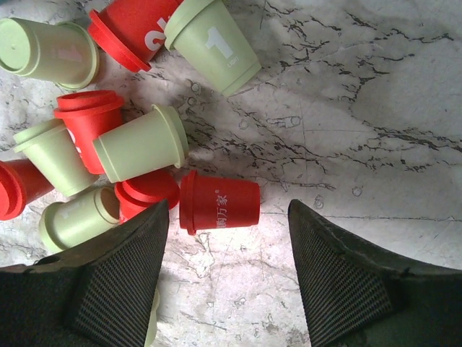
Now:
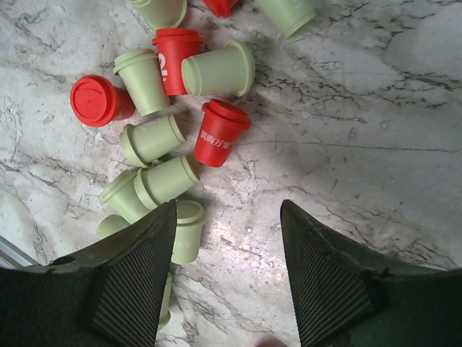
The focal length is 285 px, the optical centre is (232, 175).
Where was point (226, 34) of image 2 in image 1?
[154, 85]
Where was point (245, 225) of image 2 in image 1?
[206, 300]
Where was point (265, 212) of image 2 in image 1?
[225, 287]
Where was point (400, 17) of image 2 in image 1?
[370, 59]
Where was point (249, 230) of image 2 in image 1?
[210, 304]
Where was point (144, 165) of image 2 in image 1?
hidden
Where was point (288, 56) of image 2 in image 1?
[233, 112]
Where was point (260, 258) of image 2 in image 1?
[226, 331]
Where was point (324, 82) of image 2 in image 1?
[280, 142]
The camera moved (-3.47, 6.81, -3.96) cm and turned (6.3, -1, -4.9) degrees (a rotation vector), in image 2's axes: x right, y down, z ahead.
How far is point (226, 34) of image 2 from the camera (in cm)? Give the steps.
Match in image 1: (154, 85)
Lens distortion: small
Without the rotation = (154, 85) rotated by (-6.3, 1, 4.9) degrees = (168, 113)
Parallax in y = 113 - 34 = 79 px
Pixels from centre = 113 - 175 = -62 px
Depth = (focal length * move down - pixels from centre * move ahead) / parallax = (285 * 6.81 - (-62) * (-3.96)) / 79 = (1940.85 - 245.52) / 79 = 1695.33 / 79 = 21.5 cm
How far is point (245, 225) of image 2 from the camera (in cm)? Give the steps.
Match in image 1: (206, 300)
Lens distortion: small
Without the rotation = (206, 300) rotated by (-6.3, 1, 4.9) degrees = (197, 336)
Parallax in y = 336 - 225 = 111 px
Pixels from centre = 336 - 175 = 161 px
Depth = (focal length * move down - pixels from centre * move ahead) / parallax = (285 * 6.81 - 161 * (-3.96)) / 111 = (1940.85 - (-637.56)) / 111 = 2578.41 / 111 = 23.2 cm
